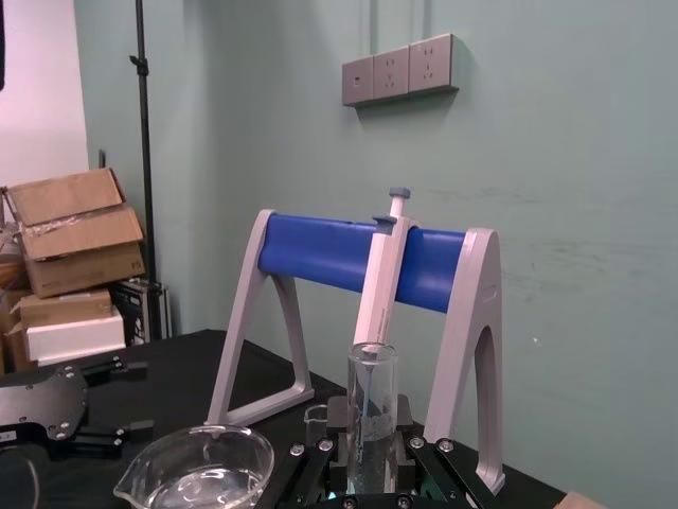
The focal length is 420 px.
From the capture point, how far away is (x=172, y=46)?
1.503 meters

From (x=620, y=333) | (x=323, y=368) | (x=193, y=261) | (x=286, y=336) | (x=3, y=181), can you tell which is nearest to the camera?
(x=620, y=333)

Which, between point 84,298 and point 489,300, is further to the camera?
point 84,298

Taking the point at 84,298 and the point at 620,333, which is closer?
the point at 620,333

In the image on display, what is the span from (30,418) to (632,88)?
0.790 m

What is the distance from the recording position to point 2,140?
2113mm

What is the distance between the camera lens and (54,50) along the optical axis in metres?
2.196

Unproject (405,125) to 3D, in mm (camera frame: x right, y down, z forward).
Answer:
(126, -274, 843)

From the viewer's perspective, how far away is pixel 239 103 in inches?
48.82

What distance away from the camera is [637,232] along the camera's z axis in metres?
0.589

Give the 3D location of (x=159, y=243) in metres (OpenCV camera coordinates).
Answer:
(-0.784, -0.076, 1.775)

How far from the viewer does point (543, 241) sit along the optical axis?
68.0 cm

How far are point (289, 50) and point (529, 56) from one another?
0.626 meters

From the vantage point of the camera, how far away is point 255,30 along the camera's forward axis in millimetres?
1152

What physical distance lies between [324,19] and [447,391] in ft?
3.063

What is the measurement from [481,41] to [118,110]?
6.042ft

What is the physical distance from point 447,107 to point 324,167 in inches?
13.61

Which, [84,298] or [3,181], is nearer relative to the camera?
[84,298]

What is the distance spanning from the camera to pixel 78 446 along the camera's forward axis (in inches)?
13.19

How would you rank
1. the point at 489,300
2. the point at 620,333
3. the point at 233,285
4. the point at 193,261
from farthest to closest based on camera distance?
1. the point at 193,261
2. the point at 233,285
3. the point at 620,333
4. the point at 489,300

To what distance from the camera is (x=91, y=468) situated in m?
0.443

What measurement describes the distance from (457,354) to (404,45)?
710 mm

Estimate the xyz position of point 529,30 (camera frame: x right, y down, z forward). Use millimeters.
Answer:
(297, -369, 660)
